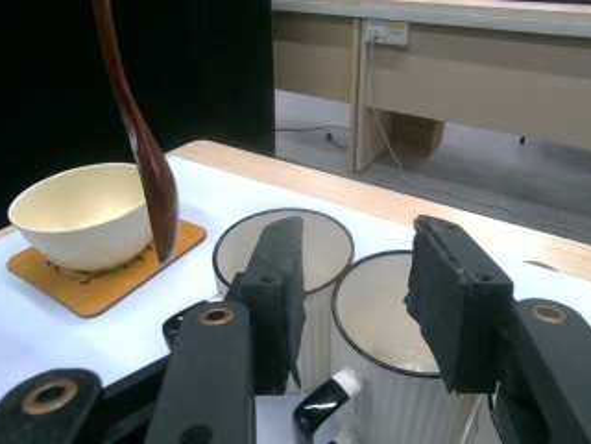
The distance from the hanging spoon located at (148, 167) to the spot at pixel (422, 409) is 168 millimetres.
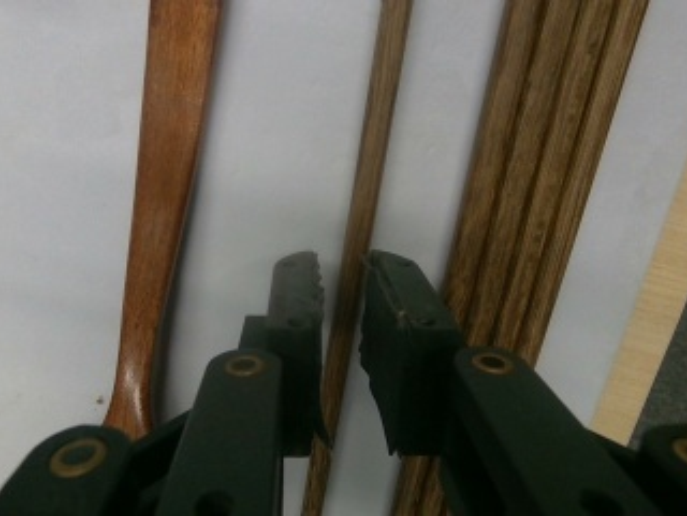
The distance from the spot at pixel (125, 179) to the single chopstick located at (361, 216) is 58 millimetres.
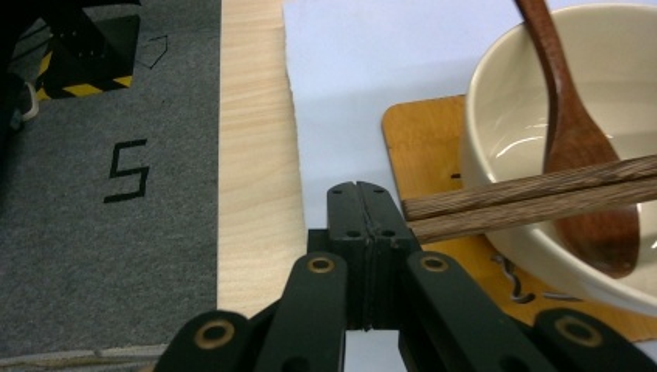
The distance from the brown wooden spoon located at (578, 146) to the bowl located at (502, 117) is 34 millimetres.
